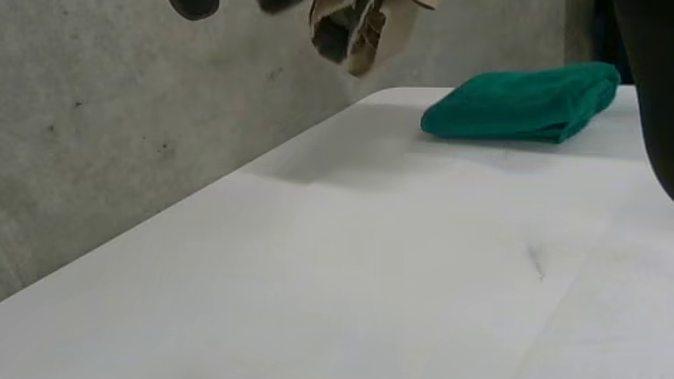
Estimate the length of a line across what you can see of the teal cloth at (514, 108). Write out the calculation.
Actual size ≈ 23.9 cm
Opposite edges: (423, 118), (612, 98)
Size in the image = √((612 - 423)² + (118 - 98)²) = 190 px
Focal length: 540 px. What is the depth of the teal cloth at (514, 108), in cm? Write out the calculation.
Depth = focal length · actual size / size in the image = 540 · 23.9 / 190 = 67.9 cm
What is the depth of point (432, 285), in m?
0.433
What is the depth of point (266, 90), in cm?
83.2
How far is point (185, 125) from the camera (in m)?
0.731
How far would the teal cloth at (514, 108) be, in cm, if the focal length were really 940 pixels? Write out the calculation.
Depth = focal length · actual size / size in the image = 940 · 23.9 / 190 = 118.2 cm
